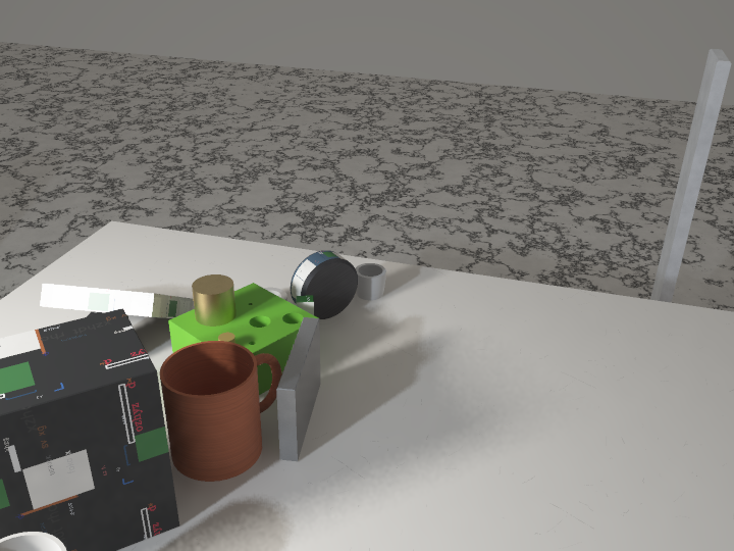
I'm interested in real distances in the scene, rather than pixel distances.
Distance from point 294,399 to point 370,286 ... 12.6in
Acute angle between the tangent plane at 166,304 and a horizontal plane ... 90 deg
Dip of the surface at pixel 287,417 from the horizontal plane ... 90 deg
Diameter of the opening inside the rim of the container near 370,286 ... 1.3in
